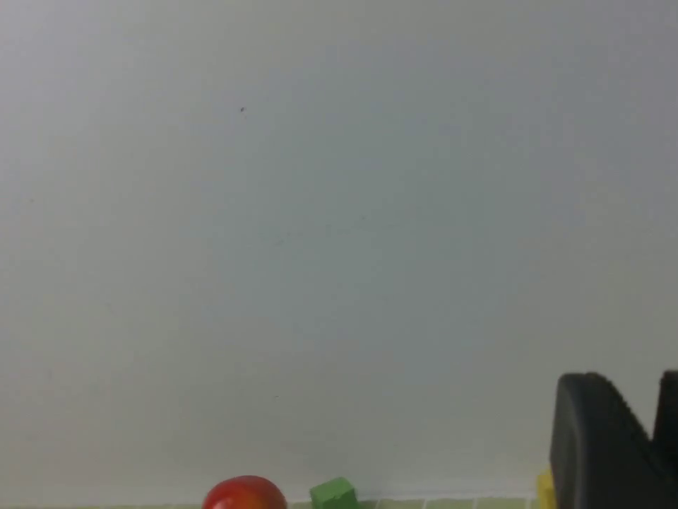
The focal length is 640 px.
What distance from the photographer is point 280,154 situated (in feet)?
1.879

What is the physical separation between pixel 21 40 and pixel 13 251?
217 mm

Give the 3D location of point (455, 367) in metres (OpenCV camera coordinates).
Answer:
(0.106, 0.102, 0.573)

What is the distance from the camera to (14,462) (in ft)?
2.606

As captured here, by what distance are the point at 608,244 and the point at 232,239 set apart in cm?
33.5

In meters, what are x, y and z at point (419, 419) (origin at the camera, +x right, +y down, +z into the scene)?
(0.076, 0.156, 0.600)

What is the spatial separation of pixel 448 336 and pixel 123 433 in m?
0.391

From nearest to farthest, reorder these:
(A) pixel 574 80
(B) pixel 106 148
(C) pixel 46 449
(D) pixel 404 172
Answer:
(A) pixel 574 80 → (D) pixel 404 172 → (B) pixel 106 148 → (C) pixel 46 449

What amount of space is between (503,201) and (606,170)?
0.081 m

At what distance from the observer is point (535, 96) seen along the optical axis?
19.21 inches

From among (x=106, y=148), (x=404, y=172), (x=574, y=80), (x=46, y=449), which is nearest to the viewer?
(x=574, y=80)

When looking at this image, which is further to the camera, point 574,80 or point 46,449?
point 46,449

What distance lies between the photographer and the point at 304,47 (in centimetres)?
53.7

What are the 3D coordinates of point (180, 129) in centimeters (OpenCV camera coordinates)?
(-14.4, -11.4, 59.8)

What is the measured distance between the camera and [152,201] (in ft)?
2.068

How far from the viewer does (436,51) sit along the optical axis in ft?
1.647

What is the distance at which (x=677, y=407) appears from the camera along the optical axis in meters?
0.098

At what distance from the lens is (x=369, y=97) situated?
53.1 cm

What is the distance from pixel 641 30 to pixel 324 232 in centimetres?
29.7

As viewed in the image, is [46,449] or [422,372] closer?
[422,372]

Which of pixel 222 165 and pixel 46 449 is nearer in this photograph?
pixel 222 165

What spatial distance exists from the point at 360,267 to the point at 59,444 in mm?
440

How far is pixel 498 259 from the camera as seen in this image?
534 mm
